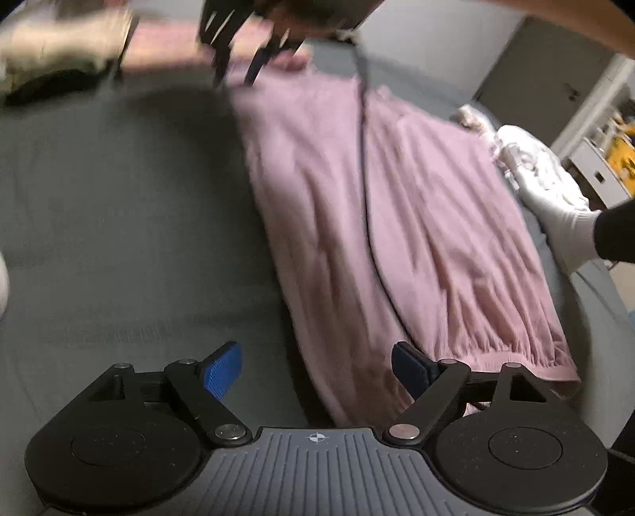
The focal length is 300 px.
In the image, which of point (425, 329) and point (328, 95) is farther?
point (328, 95)

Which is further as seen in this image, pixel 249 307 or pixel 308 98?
pixel 308 98

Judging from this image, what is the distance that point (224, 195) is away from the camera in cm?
23.5

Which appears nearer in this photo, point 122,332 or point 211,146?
point 122,332

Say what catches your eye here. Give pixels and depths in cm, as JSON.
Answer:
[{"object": "dark grey bed sheet", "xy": [118, 222], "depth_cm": 18.9}, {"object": "mauve ribbed trousers", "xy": [381, 222], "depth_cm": 26.7}]

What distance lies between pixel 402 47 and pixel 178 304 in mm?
2229

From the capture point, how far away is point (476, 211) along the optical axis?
0.354 m

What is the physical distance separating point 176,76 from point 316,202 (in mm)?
290

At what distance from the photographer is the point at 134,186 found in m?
0.210

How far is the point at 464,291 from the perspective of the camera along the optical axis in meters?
0.248

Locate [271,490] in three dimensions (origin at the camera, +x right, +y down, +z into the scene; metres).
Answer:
(-0.008, 0.039, 0.042)

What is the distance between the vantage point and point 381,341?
193 mm

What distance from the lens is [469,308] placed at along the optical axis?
9.41 inches

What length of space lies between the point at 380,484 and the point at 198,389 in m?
0.059

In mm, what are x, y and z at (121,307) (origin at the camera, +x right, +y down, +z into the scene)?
(-126, 22, 158)

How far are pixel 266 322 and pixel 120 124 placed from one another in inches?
10.96

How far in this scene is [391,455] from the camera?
5.2 centimetres

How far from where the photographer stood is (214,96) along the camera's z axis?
314mm
